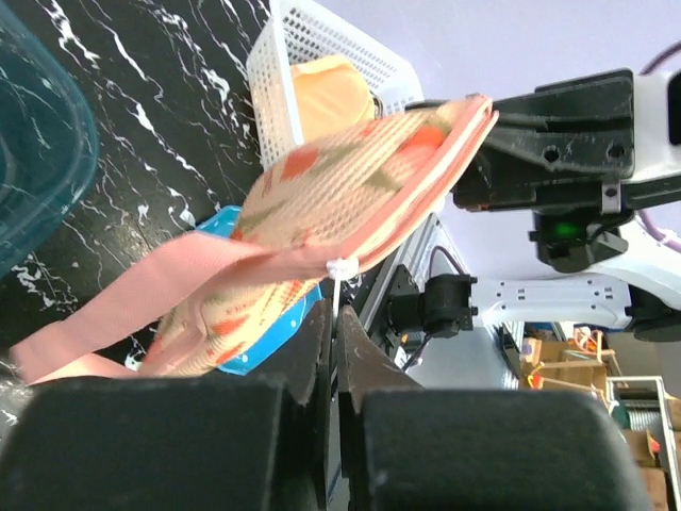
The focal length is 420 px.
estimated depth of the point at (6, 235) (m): 0.25
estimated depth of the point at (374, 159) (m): 0.16
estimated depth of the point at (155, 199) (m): 0.42
